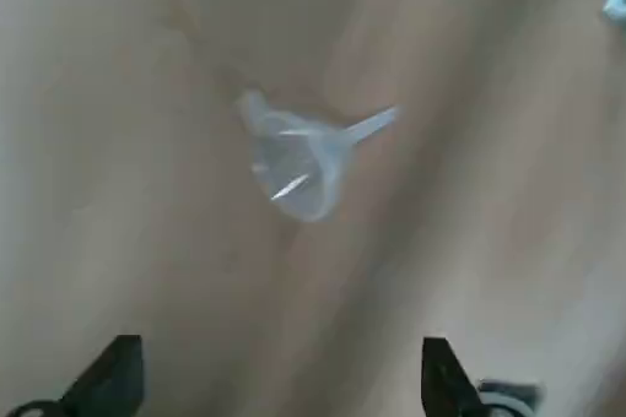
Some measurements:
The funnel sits forty-one centimetres from the camera.
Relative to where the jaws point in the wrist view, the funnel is five centimetres up.
